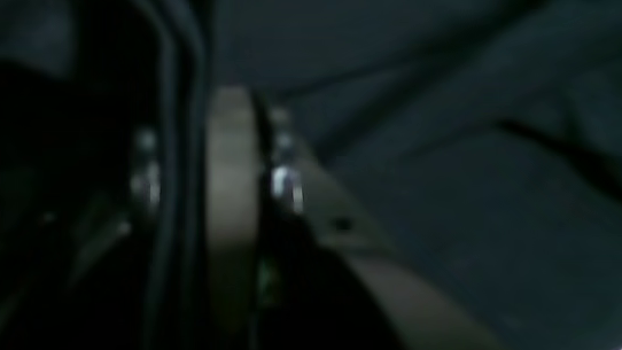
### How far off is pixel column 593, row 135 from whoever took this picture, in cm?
19.9 cm

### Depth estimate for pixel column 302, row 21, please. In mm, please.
173 mm

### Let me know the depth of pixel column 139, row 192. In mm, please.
90 mm

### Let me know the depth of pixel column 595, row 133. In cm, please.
19.9 cm

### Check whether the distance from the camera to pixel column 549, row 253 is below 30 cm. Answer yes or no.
Yes

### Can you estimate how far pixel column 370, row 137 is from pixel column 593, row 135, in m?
0.070 m

